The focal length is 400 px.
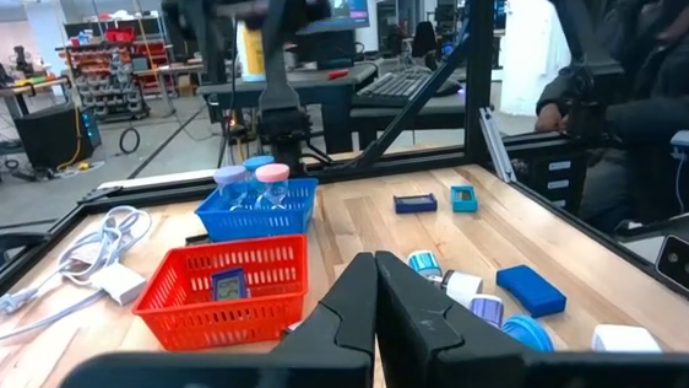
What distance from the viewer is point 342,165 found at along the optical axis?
75.4 cm

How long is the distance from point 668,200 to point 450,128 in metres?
0.758

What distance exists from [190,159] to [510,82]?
310.2 cm

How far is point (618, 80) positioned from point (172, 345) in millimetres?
831

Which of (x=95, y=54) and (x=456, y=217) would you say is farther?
(x=95, y=54)

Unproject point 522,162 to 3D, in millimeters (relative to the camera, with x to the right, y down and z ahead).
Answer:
(353, -62, 791)

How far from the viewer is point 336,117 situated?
1.046 m

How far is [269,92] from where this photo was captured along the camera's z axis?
0.671 m

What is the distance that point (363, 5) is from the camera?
1461 mm

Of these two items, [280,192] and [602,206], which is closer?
[280,192]

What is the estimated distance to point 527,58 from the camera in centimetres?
366.7

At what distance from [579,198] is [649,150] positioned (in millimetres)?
541

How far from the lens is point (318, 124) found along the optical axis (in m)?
1.059

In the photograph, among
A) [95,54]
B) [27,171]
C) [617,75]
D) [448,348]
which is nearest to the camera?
[448,348]

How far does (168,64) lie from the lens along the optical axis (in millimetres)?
4638

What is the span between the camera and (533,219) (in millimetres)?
547

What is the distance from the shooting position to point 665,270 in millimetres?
394

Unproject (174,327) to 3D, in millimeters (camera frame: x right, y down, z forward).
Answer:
(-150, 118, 345)

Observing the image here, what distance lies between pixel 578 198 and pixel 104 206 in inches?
36.21

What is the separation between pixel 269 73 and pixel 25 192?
3805 millimetres

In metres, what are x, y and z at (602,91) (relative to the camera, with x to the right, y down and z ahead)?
(0.481, -0.191, 0.743)

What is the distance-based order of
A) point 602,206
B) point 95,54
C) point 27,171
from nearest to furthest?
point 602,206 < point 27,171 < point 95,54

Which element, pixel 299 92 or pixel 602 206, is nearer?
pixel 299 92
